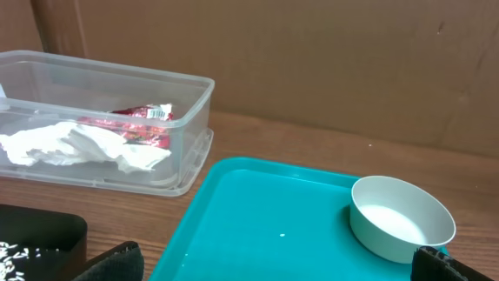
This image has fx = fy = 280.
Operator check: the tray at x=265, y=255 left or right of TCP?
a: left b: right
Answer: a: left
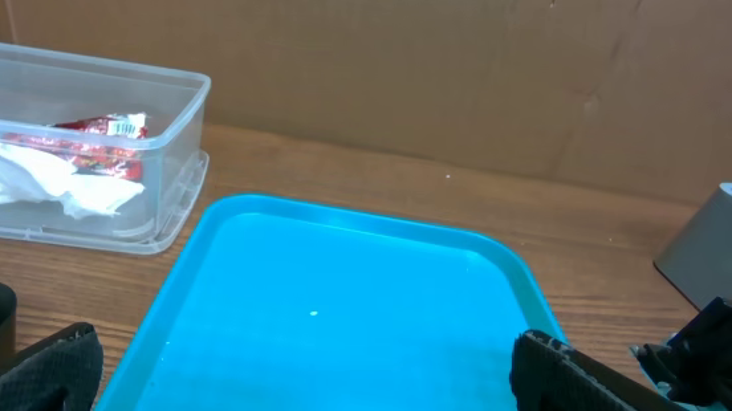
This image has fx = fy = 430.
Operator check: the tray at x=338, y=318 left or right of TCP?
a: right b: left
Answer: a: right
